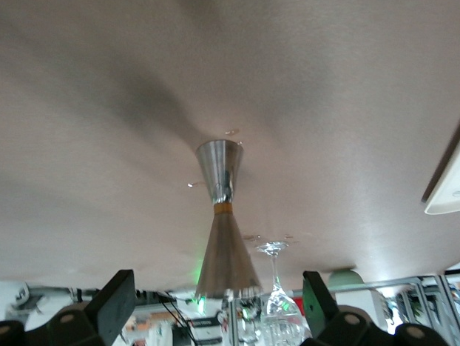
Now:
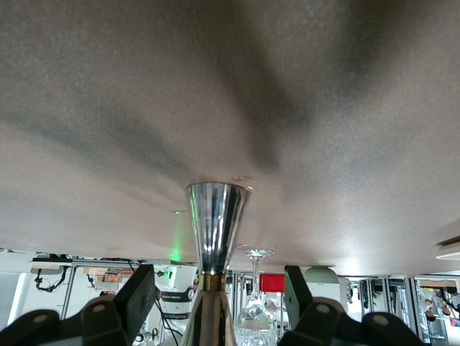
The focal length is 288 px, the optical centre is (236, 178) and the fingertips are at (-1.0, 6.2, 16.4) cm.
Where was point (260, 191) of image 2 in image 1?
[250, 146]
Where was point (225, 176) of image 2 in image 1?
[222, 131]
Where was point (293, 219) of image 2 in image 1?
[294, 186]
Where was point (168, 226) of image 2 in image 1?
[187, 214]
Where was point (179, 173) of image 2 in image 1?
[189, 134]
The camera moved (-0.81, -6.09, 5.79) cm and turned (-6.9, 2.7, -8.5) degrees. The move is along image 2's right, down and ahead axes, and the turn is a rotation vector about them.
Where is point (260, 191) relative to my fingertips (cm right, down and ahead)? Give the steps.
Match in image 1: (250, 146)
Lens distortion: small
Corrected for the turn = (250, 146) rotated by (6.9, -2.7, 8.5) degrees = (244, 112)
Disparity in y = 112 − 191 = -79 px
Pixels from centre = 112 − 178 = -66 px
Depth = (focal length × move down − pixels from centre × move ahead) / disparity = (288 × (-6.09) − (-66) × 5.79) / (-79) = (-1753.92 − (-382.14)) / (-79) = -1371.78 / (-79) = 17.4 cm
Right of the camera = (x − centre x) × depth / focal length = (260 − 236) × 17.4 / 288 = 1.4 cm
Down from the camera = (y − centre y) × depth / focal length = (191 − 178) × 17.4 / 288 = 0.8 cm
From the fingertips = (right, down, depth) − fingertips = (1.4, 0.8, 17.4) − (-1.0, 6.2, 16.4) = (2.4, -5.4, 1.0) cm
Is that point where the fingertips would close? no
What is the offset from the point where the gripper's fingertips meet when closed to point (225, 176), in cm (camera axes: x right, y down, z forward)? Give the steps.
Match in image 1: (222, 131)
Lens distortion: small
Corrected for the turn = (222, 131) rotated by (6.9, -2.7, 8.5) degrees = (218, 92)
Disparity in y = 92 − 176 = -84 px
Pixels from centre = 92 − 178 = -86 px
Depth = (focal length × move down − pixels from centre × move ahead) / disparity = (288 × (-6.09) − (-86) × 5.79) / (-84) = (-1753.92 − (-497.94)) / (-84) = -1255.98 / (-84) = 15.0 cm
Right of the camera = (x − centre x) × depth / focal length = (225 − 236) × 15.0 / 288 = -0.6 cm
Down from the camera = (y − centre y) × depth / focal length = (176 − 178) × 15.0 / 288 = -0.1 cm
From the fingertips = (right, down, depth) − fingertips = (-0.6, -0.1, 15.0) − (-1.0, 6.2, 16.4) = (0.4, -6.3, -1.4) cm
Is that point where the fingertips would close? no
